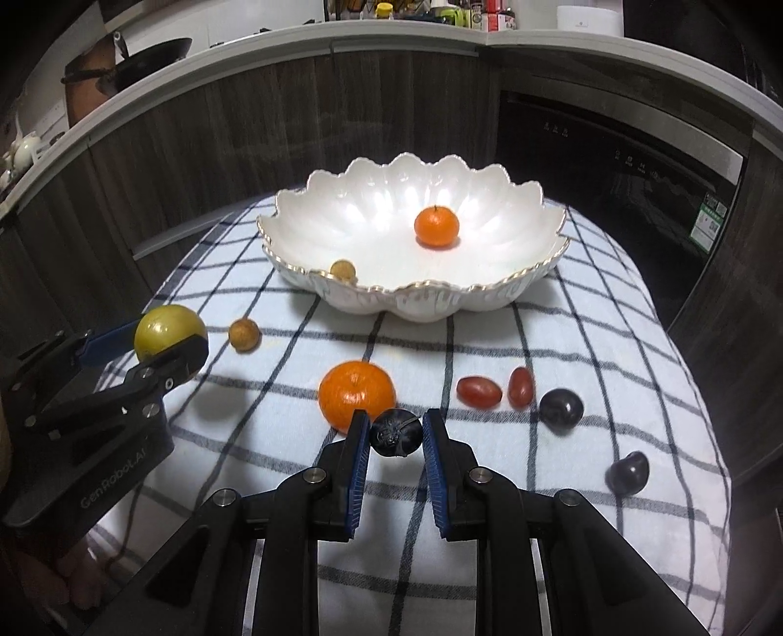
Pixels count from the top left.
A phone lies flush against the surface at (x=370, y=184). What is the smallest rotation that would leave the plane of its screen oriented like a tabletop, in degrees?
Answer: 53
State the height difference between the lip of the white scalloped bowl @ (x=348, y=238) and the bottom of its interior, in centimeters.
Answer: 6.1
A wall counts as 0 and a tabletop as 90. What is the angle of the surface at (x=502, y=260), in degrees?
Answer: 70
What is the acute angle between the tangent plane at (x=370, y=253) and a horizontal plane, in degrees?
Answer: 2
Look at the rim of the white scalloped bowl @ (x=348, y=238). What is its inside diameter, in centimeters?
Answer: 27.2
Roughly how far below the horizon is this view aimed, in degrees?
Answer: 43
